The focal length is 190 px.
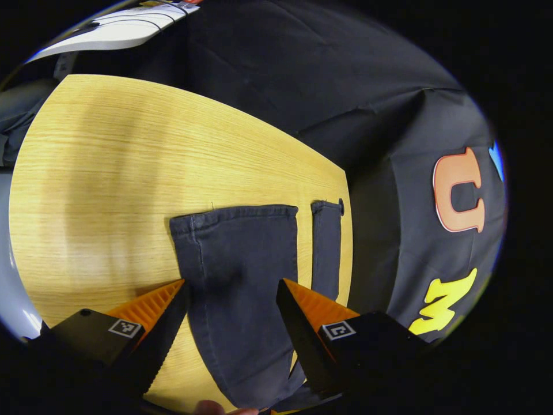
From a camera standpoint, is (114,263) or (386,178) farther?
(386,178)

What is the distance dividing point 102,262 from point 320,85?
0.71 metres

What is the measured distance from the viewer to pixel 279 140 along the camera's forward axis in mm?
283

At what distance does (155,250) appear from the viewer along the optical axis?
109mm

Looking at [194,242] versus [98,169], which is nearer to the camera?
[98,169]

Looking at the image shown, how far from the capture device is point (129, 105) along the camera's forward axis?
0.315 feet

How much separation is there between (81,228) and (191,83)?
2.439 feet

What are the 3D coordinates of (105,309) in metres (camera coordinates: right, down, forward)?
(-0.111, 0.082, 0.064)

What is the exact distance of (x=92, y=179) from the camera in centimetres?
7.5

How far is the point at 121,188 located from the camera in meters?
0.09

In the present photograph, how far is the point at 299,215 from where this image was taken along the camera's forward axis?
29.2 cm

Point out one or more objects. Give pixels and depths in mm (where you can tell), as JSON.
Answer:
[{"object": "wooden table", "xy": [113, 190], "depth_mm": 89}, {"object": "wide leg", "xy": [240, 300]}]

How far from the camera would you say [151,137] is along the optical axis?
0.377ft

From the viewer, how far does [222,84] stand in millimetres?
517

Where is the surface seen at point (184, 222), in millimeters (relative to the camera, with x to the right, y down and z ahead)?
(-70, 13, 128)

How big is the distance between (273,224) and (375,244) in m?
0.49

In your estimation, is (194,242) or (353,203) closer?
(194,242)

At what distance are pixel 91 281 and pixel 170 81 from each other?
0.82m
